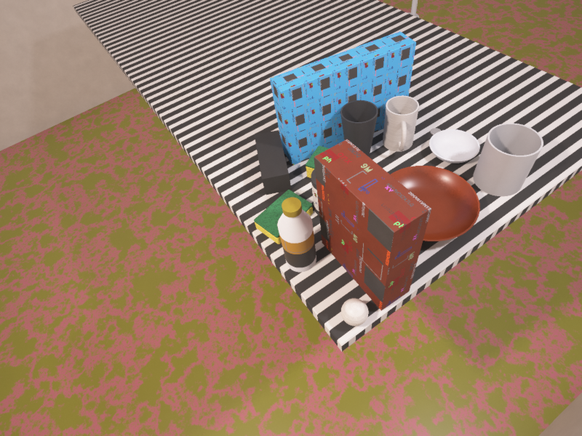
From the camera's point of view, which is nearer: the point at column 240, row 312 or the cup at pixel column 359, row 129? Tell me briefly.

That would be the cup at pixel column 359, row 129.

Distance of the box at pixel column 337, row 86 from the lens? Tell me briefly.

Approximately 75.2 cm.

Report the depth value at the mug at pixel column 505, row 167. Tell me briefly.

68.3 cm or so.

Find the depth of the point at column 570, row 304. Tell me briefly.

149.3 cm.

